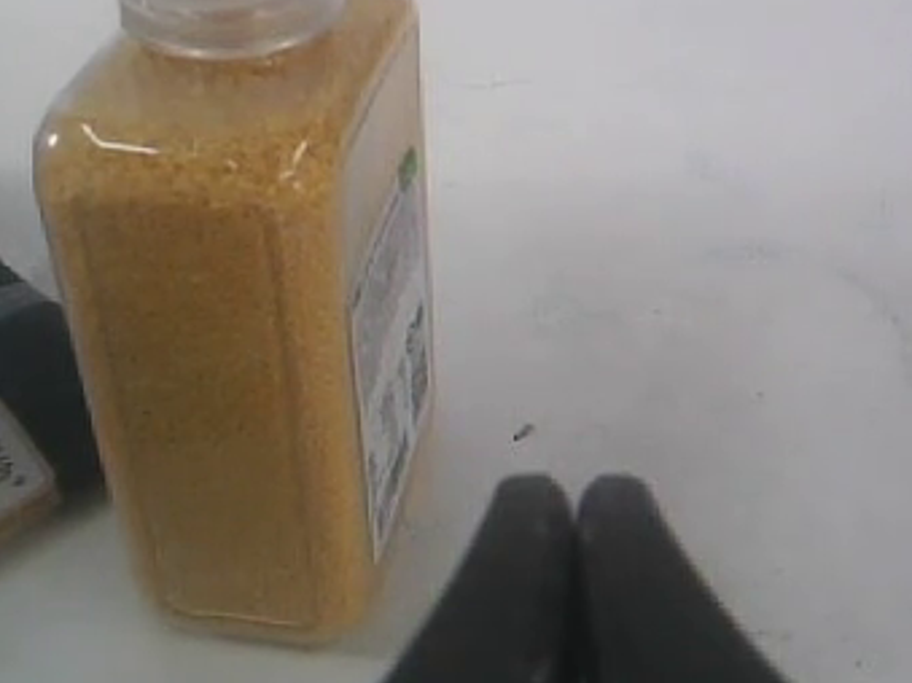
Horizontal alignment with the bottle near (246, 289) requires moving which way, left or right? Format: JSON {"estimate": "left"}
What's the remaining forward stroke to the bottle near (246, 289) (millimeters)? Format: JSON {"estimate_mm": 122}
